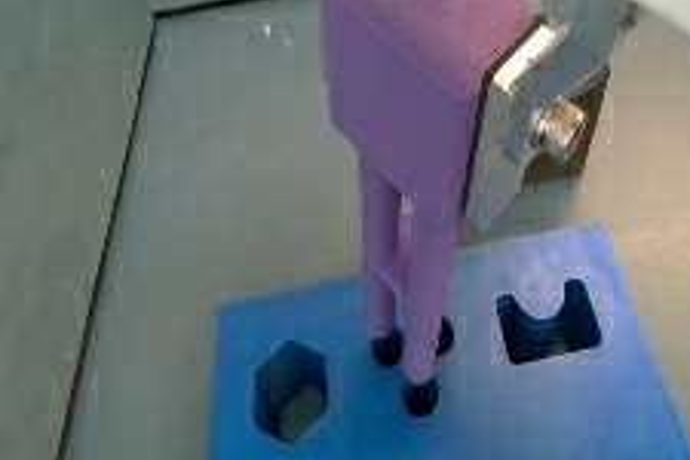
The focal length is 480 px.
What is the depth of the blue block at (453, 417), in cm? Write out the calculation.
Physical size ≈ 22.8 cm
Edges: (216, 417), (676, 417)
Apparent size = 676 − 216 = 460 px
Distance from the camera = focal length × physical size ÷ apparent size = 480 × 22.8 ÷ 460 = 23.8 cm
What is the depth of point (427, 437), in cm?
23.5
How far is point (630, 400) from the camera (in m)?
0.234
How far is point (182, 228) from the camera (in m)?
0.372
